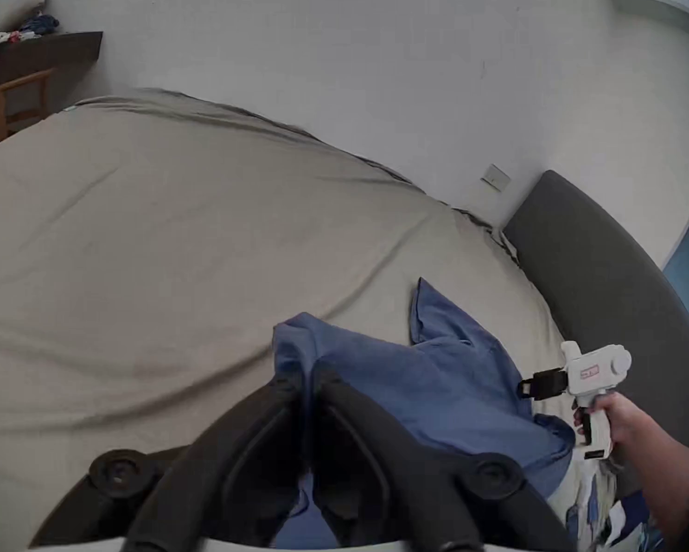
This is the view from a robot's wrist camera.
which one is more distant point [81, 342] or point [478, 288] -> Of point [81, 342] and point [478, 288], the one sitting further away is point [478, 288].
Estimate the distance between the camera and point [216, 137]. -> The distance from the camera to point [216, 137] is 60.5 centimetres.
How far into the scene is point [451, 190], counting from the camera? -> Point [451, 190] is at a depth of 119.8 centimetres.
Looking from the camera, how much further away is point [111, 208] than point [137, 399]? -> Behind point [137, 399], at a greater camera distance, sits point [111, 208], by 11.3 centimetres.
